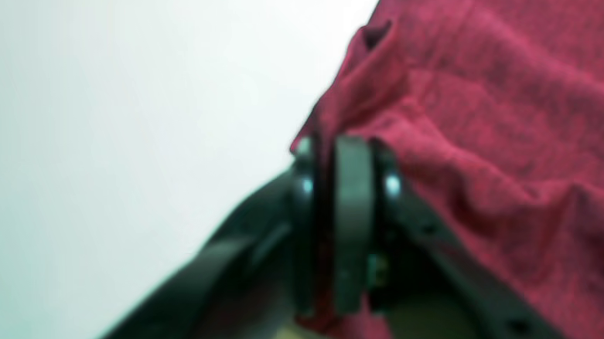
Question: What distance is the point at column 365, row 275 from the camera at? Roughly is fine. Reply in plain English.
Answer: Looks like 10 centimeters.

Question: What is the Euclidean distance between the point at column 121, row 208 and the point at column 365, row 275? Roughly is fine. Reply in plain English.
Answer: Just about 10 centimeters.

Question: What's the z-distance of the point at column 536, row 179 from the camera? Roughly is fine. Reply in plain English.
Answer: 14 centimeters, roughly.

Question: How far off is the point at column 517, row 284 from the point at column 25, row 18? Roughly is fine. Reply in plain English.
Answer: My estimate is 22 centimeters.

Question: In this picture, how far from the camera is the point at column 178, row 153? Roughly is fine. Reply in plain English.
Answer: Depth: 16 centimeters.

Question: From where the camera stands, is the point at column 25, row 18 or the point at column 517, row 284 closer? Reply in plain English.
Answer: That would be the point at column 517, row 284.

